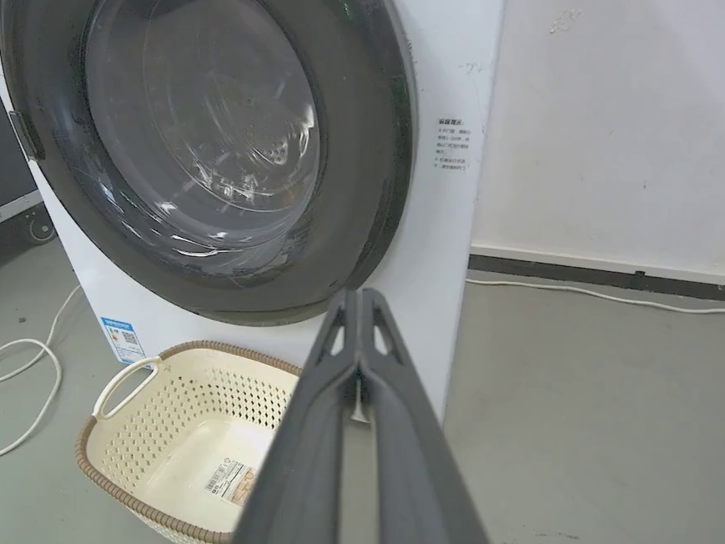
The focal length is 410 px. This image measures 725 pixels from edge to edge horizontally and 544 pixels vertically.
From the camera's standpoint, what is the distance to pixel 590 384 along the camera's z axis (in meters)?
0.755

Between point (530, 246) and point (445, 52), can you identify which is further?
point (530, 246)

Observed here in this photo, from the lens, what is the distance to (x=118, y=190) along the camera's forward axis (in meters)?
0.526

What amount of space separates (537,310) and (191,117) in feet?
2.632

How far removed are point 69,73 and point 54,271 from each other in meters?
0.894

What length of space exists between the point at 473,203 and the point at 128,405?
0.538m

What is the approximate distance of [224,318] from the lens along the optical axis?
21.52 inches

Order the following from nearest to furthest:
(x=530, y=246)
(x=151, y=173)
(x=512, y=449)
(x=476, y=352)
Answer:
1. (x=151, y=173)
2. (x=512, y=449)
3. (x=476, y=352)
4. (x=530, y=246)

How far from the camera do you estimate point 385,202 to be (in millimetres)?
390

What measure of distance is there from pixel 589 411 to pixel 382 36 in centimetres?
68.7

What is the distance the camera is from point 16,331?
35.79 inches

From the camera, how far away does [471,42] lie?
0.340 m

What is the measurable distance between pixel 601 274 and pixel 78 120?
106.0 centimetres

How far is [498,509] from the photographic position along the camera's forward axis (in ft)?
1.872

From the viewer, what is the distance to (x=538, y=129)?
86.2 centimetres

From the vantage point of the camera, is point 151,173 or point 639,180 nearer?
point 151,173

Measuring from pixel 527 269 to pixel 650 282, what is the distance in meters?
0.269

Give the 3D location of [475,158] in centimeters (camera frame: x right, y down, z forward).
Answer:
(10.5, -10.6, 38.7)

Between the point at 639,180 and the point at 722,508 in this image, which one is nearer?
the point at 722,508

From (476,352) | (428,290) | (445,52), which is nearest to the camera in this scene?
(445,52)

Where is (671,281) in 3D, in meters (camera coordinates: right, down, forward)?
(0.706, 0.022, 0.939)

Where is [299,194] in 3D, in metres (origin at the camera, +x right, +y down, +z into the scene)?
(-0.077, -0.093, 0.492)

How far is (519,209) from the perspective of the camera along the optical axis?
0.961 metres
